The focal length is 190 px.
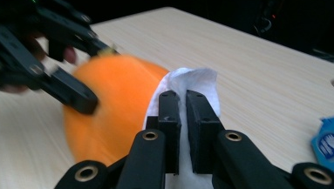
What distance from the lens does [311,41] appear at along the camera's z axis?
144.7cm

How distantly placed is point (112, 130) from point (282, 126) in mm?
252

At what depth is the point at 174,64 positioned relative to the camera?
382 millimetres

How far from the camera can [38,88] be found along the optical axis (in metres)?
0.121

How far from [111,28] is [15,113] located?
33.8 cm

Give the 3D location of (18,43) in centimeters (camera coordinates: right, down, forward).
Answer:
(-10.3, -3.5, 12.7)

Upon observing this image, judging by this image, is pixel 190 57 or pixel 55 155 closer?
pixel 55 155

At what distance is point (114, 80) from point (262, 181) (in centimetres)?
10.0

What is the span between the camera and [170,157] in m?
0.076

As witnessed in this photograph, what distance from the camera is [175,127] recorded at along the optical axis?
0.243ft

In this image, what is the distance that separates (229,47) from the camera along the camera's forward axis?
17.97 inches

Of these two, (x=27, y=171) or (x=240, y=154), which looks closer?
(x=240, y=154)

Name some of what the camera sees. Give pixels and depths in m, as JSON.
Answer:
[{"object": "white wipe", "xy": [194, 86], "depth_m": 0.126}, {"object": "toy", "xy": [111, 105], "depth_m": 0.115}]

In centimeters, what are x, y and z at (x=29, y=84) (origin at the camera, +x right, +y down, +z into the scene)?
(-9.1, -0.6, 12.2)

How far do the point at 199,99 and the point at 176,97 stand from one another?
1.2 centimetres

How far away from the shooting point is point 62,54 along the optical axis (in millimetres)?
196

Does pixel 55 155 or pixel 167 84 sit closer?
pixel 167 84

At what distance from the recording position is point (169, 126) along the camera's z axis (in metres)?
0.074
